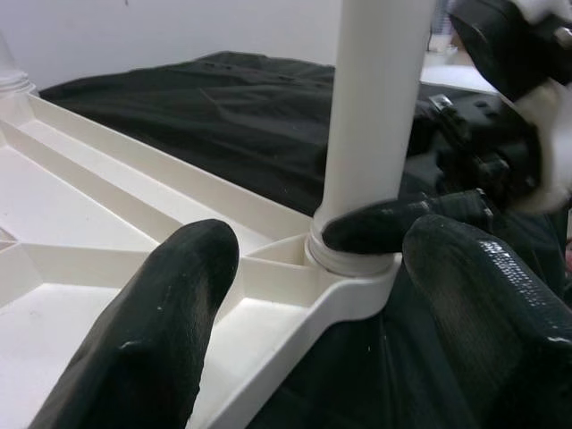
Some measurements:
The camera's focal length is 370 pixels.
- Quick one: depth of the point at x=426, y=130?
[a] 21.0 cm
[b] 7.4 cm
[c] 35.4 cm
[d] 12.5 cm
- a
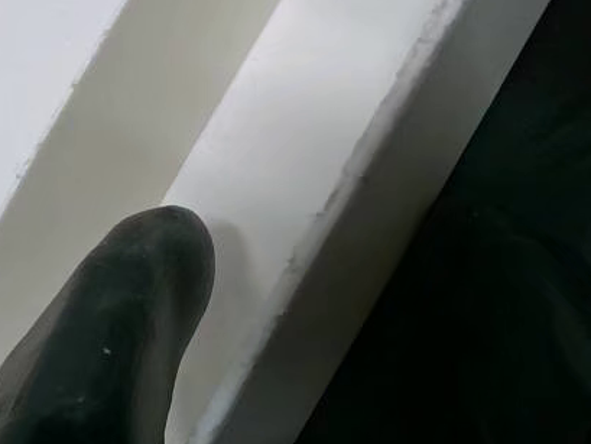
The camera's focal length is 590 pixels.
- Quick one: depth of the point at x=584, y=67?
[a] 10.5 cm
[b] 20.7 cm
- a
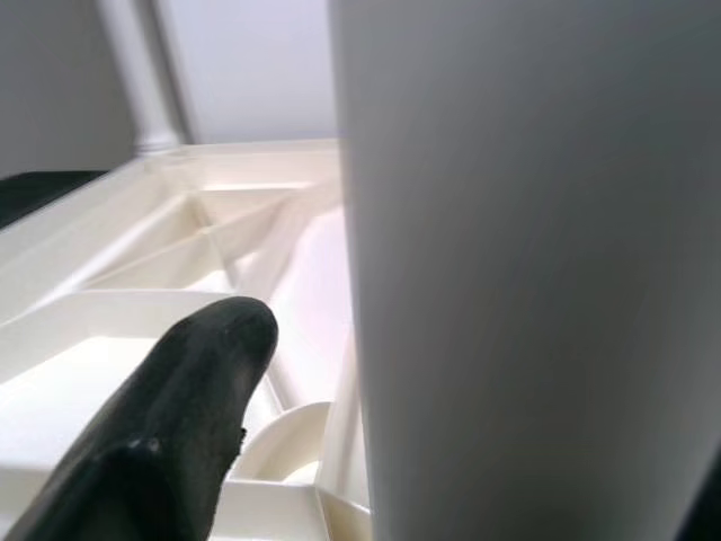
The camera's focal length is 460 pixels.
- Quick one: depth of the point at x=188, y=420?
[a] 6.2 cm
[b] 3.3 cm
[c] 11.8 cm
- a
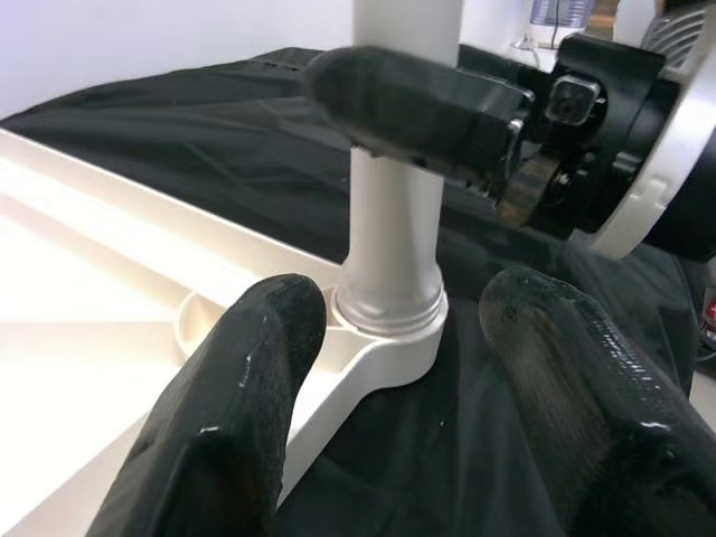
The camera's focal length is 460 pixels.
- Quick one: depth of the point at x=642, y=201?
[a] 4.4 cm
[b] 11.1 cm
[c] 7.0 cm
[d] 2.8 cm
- b
